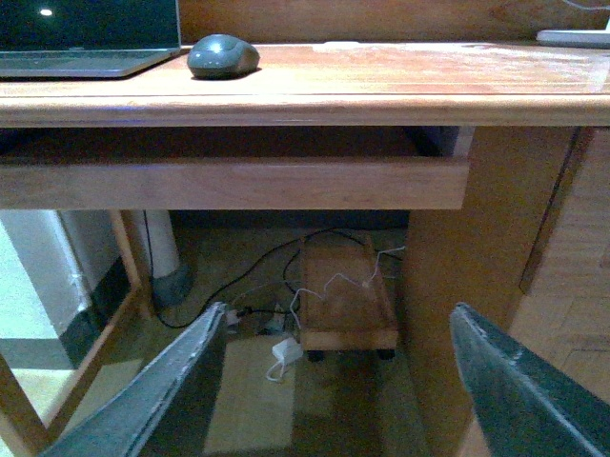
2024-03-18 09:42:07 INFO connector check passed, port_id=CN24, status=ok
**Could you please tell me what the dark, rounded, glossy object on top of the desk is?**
A computer mouse

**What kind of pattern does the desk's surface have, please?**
Wood grain

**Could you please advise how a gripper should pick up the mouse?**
Gently, by its sides

**At what distance from the camera does the mouse at <224, 56> appear? (in cm) Answer in a sentence.**
The estimated depth of the mouse at <224, 56> from the camera is 37.8 cm.

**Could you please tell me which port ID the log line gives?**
CN24

